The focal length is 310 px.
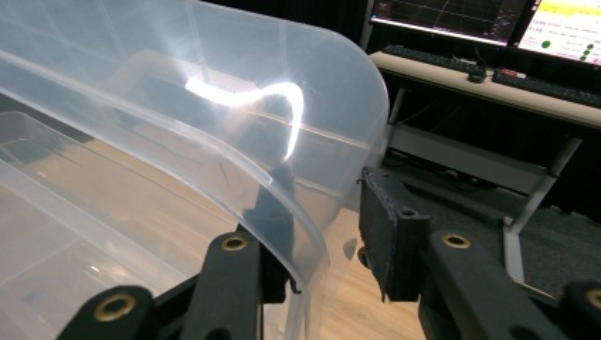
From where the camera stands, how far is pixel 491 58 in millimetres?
1449

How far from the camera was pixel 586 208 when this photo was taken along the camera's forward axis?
1790 mm

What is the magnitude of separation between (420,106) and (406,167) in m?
0.420

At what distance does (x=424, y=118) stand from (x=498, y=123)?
39.3 cm

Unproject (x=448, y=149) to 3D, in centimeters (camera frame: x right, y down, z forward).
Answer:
(77.8, -10.6, 160.8)

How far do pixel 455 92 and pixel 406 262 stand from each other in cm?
111.8

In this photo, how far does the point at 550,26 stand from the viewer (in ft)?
3.880

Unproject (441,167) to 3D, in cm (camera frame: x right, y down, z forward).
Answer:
(91.9, -1.2, 199.5)

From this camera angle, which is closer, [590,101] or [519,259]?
[590,101]

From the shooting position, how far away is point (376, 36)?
72.77 inches

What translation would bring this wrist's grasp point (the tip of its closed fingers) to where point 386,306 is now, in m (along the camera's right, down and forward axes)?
(0.095, 0.159, 0.258)

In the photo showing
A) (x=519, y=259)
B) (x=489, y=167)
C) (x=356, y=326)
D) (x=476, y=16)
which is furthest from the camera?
(x=489, y=167)

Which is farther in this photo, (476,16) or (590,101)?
(476,16)

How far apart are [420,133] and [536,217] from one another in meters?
0.875

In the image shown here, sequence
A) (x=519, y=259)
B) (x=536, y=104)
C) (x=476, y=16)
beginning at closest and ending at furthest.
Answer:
1. (x=536, y=104)
2. (x=476, y=16)
3. (x=519, y=259)

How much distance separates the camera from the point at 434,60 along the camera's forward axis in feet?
4.321

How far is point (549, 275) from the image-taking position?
1.395 metres

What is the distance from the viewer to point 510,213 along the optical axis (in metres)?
1.753

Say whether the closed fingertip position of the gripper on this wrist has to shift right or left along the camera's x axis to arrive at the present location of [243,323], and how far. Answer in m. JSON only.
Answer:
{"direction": "left", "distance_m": 0.017}

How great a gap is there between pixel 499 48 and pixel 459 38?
16.4cm

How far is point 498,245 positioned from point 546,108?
0.796 meters

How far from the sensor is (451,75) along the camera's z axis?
116.3 centimetres

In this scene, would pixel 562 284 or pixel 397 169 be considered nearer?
pixel 562 284

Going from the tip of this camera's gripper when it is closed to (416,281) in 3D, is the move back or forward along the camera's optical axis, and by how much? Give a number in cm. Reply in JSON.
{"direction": "back", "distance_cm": 4.1}

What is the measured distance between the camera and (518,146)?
5.717 ft

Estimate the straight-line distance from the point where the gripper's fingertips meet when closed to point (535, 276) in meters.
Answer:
1.704

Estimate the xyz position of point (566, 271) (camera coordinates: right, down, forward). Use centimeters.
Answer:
(124.9, 47.7, 143.5)
